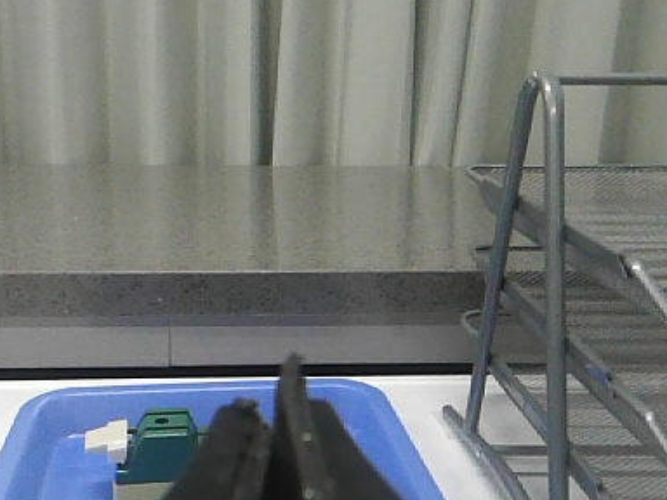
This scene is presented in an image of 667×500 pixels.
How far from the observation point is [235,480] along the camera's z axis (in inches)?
3.73

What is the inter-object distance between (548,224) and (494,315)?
0.134 metres

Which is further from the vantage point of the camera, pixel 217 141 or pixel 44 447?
pixel 217 141

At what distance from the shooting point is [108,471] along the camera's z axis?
22.16 inches

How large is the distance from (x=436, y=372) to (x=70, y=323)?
0.325 meters

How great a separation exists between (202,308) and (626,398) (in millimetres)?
409

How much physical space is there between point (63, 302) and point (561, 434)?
431 mm

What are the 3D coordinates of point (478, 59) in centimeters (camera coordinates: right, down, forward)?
(22.3, -29.4, 134.6)

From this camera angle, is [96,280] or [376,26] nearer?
[96,280]

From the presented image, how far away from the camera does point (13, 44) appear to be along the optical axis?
4.252 ft

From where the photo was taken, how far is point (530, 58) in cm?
141.2

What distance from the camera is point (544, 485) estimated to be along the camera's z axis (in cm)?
57.6

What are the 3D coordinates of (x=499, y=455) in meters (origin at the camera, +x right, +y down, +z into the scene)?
(0.110, 0.137, 0.576)

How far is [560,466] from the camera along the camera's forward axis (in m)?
0.455

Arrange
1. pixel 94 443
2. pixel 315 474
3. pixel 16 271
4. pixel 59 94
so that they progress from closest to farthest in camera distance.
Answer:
pixel 315 474, pixel 94 443, pixel 16 271, pixel 59 94

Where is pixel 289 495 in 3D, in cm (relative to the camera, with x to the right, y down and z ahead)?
(-0.5, 2.9, 10.1)

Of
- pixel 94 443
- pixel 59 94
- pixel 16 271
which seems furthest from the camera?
pixel 59 94

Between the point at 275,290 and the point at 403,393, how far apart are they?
0.138 meters

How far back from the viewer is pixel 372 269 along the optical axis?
2.415 ft

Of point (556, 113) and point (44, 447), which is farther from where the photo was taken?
point (44, 447)

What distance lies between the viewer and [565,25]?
1.379 m

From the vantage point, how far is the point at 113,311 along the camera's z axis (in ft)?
2.345

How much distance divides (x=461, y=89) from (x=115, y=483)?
38.76 inches
